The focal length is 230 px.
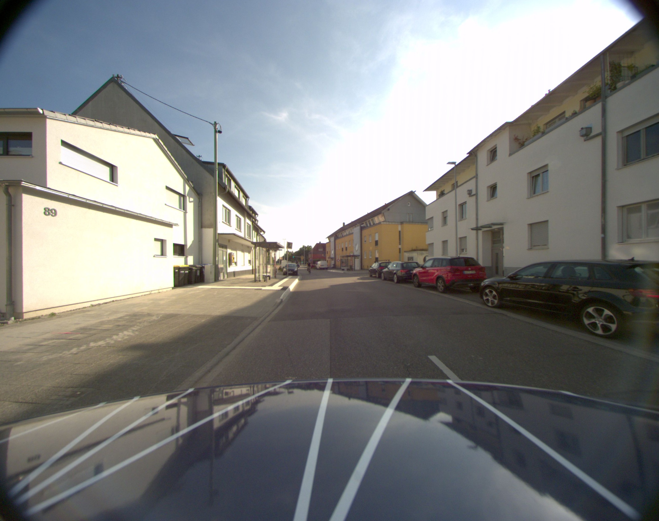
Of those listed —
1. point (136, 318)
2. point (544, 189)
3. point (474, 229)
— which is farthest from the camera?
point (474, 229)

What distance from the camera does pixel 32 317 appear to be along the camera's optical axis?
18.2 ft

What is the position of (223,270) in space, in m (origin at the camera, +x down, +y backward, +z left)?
(0.54, -16.44, 7.60)

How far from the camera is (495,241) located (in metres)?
16.1

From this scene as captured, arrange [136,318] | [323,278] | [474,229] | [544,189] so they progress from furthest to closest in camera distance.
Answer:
[323,278] > [474,229] > [544,189] > [136,318]

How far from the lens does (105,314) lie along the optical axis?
21.6 ft

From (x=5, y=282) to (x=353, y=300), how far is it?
9.11 metres

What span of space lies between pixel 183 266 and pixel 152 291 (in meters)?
3.67

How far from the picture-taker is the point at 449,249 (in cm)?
2076

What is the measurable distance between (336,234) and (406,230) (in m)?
31.2

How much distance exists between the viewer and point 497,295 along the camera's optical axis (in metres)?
6.64

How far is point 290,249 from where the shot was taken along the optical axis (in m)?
23.6

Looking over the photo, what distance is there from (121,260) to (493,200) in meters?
19.5

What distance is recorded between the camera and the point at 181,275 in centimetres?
1148

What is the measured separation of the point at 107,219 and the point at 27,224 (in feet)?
7.05

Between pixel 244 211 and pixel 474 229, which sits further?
pixel 244 211

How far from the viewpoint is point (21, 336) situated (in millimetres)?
4798

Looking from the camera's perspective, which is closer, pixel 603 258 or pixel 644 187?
pixel 644 187

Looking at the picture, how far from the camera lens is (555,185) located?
425 inches

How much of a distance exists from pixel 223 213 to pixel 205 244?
341 cm

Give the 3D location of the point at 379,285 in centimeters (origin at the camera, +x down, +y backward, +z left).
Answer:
(140, -1448, -303)

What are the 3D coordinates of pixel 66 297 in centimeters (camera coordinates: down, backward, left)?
(92, -628, 716)

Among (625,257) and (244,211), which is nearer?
(625,257)
